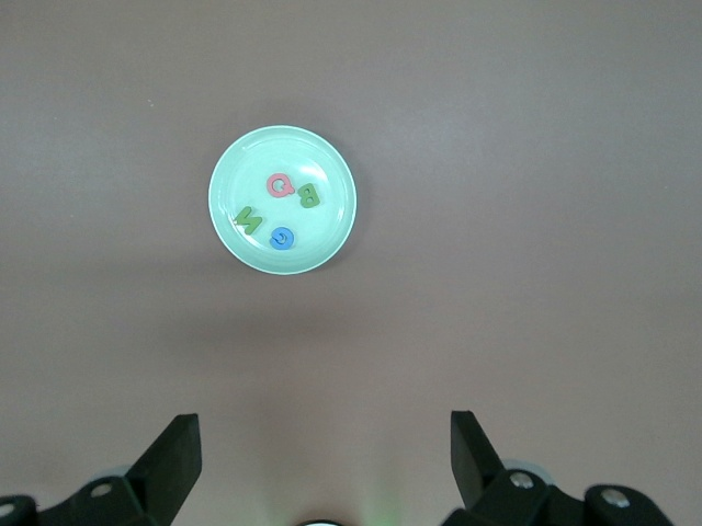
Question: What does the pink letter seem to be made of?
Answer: It looks like it's made of plastic or foam.

Question: Estimate the distance that separates pixel (126,308) and the pale green plate near (329,166). Answer in centimeters. Format: JSON
Answer: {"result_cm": 36.5}

Question: Can you tell how far pixel (438,427) is from the camera? Answer in centimeters. Format: JSON
Answer: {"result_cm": 65.0}

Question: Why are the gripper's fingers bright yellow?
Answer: The gripper's fingers are actually black, not yellow.

Question: I'm checking: the pale green plate near (329,166) further than 40 cm from the camera? Format: JSON
Answer: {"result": true}

Question: So how far away from us is pixel (174,151) in this picture? Answer in centimeters. Format: JSON
Answer: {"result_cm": 58.3}

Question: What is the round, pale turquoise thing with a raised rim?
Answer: A plate

